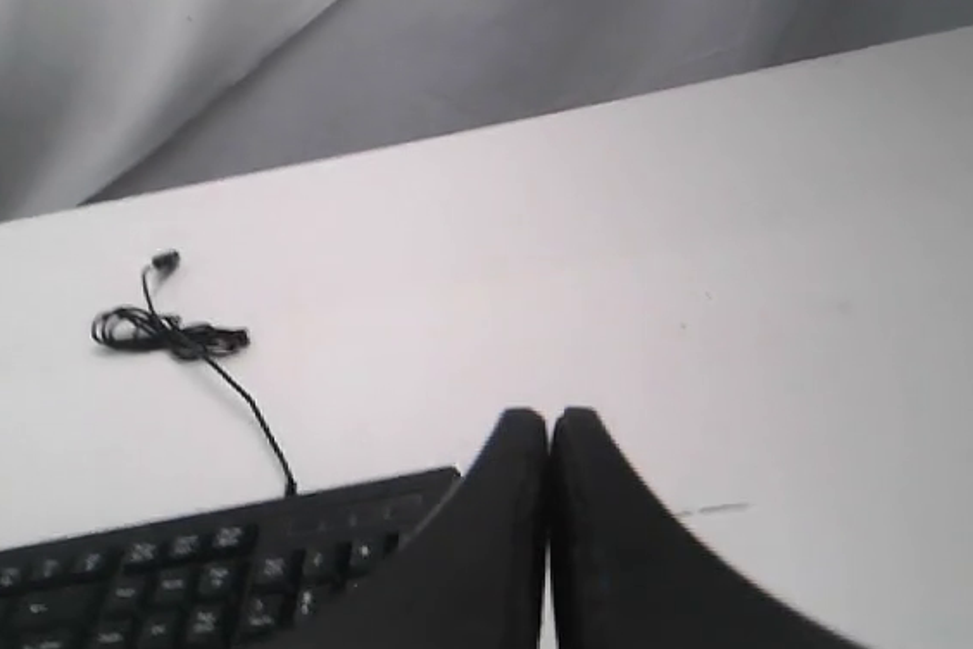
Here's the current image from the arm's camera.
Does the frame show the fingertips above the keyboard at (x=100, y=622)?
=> Yes.
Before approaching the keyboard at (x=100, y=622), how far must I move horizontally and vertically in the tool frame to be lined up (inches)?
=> It's 6.7 in to the left and 6.7 in down in the gripper's frame.
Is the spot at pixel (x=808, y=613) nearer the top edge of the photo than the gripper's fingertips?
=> No.
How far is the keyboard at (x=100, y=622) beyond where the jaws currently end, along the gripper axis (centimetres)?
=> Around 16.8 cm to go.
